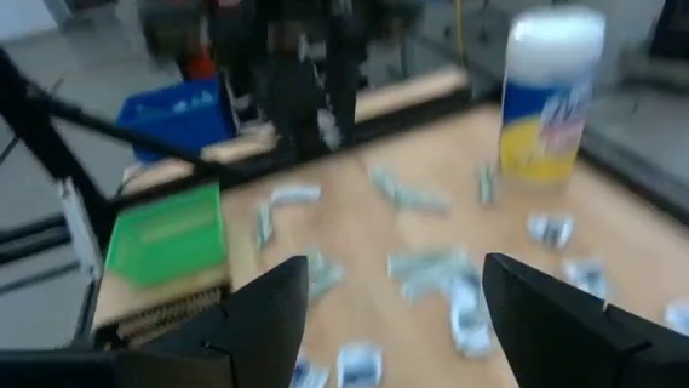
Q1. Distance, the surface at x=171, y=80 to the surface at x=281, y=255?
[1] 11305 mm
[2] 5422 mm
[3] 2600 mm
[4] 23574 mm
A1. 3

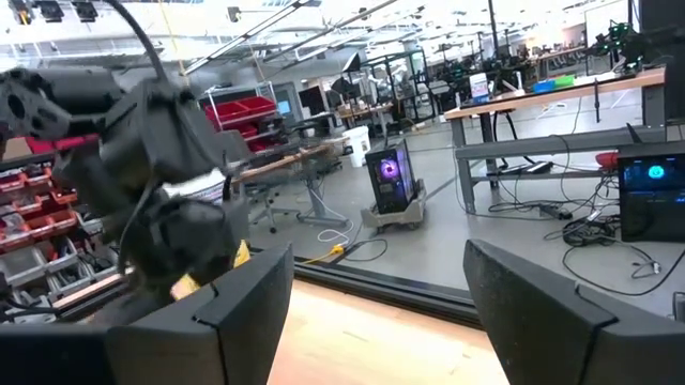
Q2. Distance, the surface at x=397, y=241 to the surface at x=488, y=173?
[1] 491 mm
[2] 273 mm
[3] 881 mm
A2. 3

